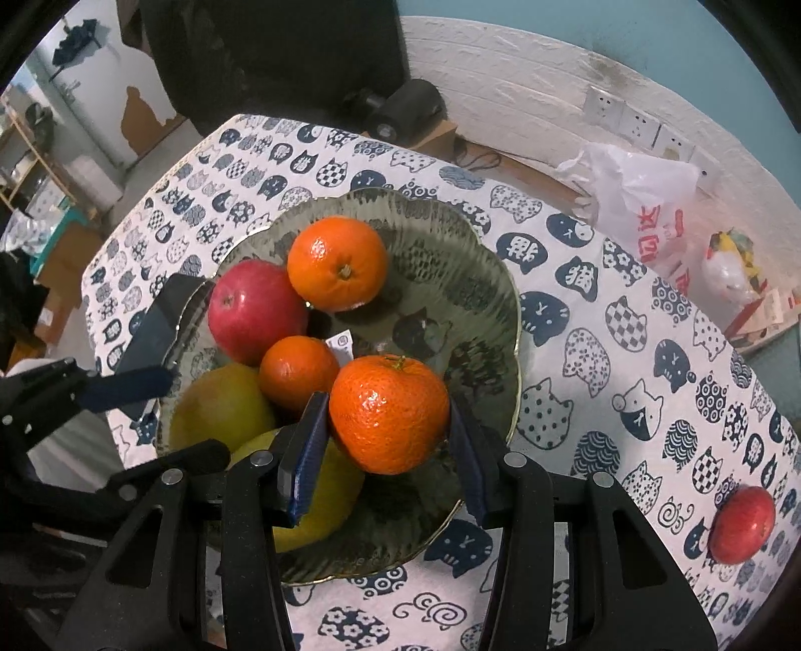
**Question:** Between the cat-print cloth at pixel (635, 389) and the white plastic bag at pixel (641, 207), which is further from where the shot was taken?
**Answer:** the white plastic bag

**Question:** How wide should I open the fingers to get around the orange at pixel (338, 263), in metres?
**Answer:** approx. 0.061 m

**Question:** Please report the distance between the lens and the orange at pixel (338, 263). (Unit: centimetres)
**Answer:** approx. 17.4 cm

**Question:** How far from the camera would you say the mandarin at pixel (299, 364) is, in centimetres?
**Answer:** approx. 16.3 cm

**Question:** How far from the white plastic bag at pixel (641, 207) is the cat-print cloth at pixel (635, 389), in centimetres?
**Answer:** approx. 44.4 cm

